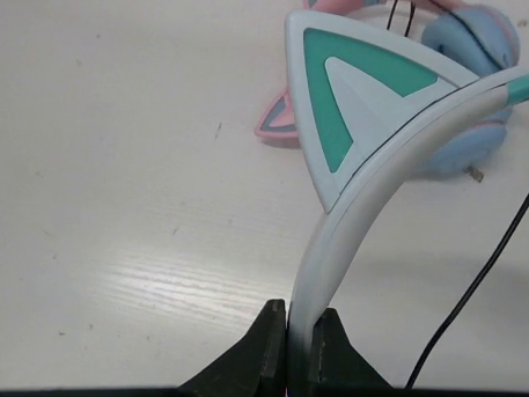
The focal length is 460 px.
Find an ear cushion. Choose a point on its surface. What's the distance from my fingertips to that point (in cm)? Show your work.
Where the fingertips would meet: pixel (303, 314), depth ≈ 14.9 cm
Ear cushion: pixel (446, 34), depth ≈ 37.7 cm
Forward = object depth - fingertip depth = 37.7 - 14.9 = 22.8 cm
Right of the fingertips ≈ 11.0 cm
Down from the fingertips ≈ -20.8 cm
Distance = sqrt(forward^2 + right^2 + down^2) = sqrt(22.8^2 + 11.0^2 + (-20.8)^2) = 32.8 cm
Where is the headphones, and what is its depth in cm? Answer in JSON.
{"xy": [472, 34], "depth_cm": 36.3}
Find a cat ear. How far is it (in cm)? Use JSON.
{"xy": [277, 125], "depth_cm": 40.5}
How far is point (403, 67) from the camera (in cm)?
11.7
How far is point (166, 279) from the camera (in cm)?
40.2
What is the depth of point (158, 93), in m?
0.431
